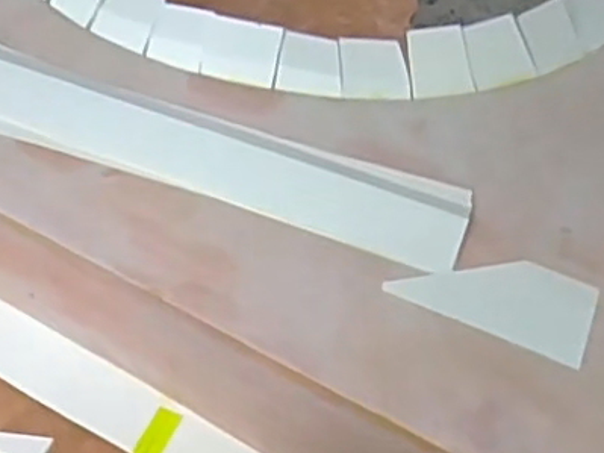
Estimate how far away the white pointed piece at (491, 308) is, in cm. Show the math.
Edges: (384, 282), (582, 362)
Real size ≈ 12.3 cm
Size in pixels = √((582 − 384)² + (362 − 282)²) = 214 px
Focal length ≈ 860 px
Distance from the camera = focal length × real size / size in pixels = 860 × 12.3 / 214 = 49.4 cm
